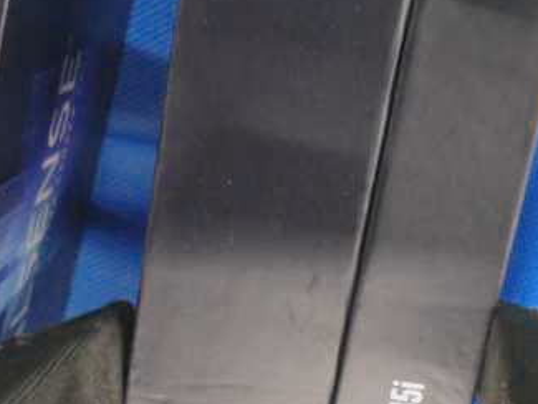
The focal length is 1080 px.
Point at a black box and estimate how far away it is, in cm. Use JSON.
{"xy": [292, 15], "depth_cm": 12.8}
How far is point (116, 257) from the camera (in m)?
0.237
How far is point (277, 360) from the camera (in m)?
0.146
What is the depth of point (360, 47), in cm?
13.0
